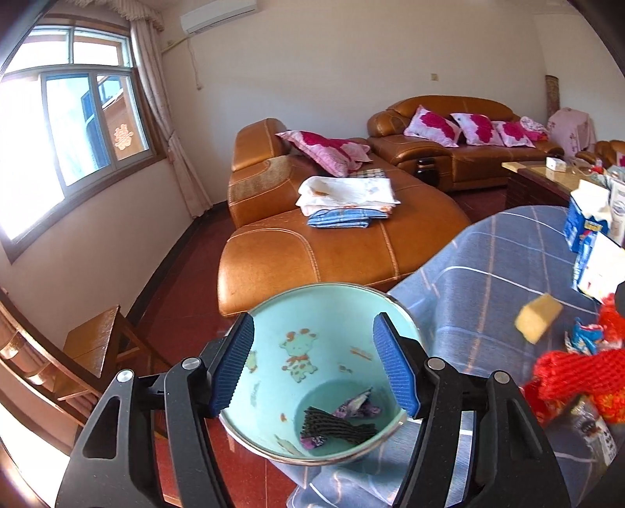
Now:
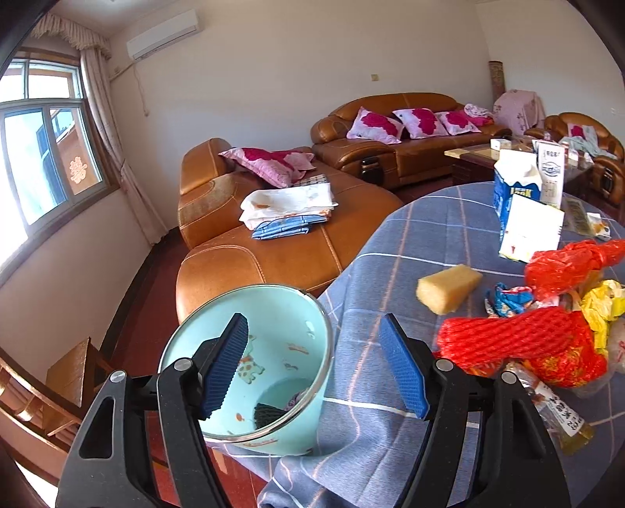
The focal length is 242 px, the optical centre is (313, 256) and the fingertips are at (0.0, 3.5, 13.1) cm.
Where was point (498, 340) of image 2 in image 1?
[586, 376]
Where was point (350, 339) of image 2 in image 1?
[451, 360]
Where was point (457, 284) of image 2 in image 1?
[551, 315]
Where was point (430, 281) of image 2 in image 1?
[532, 309]
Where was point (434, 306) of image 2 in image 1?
[531, 335]
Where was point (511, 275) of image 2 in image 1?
[585, 310]
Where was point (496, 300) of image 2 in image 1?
[574, 334]
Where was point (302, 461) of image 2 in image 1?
[371, 481]
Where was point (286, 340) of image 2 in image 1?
[350, 343]
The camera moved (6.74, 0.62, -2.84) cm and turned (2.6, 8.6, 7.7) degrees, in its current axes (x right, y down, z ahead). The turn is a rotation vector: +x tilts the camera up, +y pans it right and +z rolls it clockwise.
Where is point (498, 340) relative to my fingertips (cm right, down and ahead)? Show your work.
Same point in image 1: (586, 376)
Lens distortion: too large to triangulate
Depth ≈ 11.5 cm
Right of the camera ≈ 12.1 cm
Down from the camera ≈ 5.5 cm
From the fingertips = (right, down, depth) - fingertips = (12.1, 5.5, 11.5) - (0.0, 3.5, 13.1) = (12.1, 2.0, -1.6) cm
Between the fingers? no
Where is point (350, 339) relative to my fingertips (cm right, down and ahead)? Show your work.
Same point in image 1: (451, 360)
Lens distortion: too large to triangulate
Depth ≈ 20.7 cm
Right of the camera ≈ 3.4 cm
Down from the camera ≈ 7.4 cm
From the fingertips = (right, down, depth) - fingertips = (3.4, 7.4, 20.7) - (0.0, 3.5, 13.1) = (3.4, 3.9, 7.6) cm
Between the fingers? no
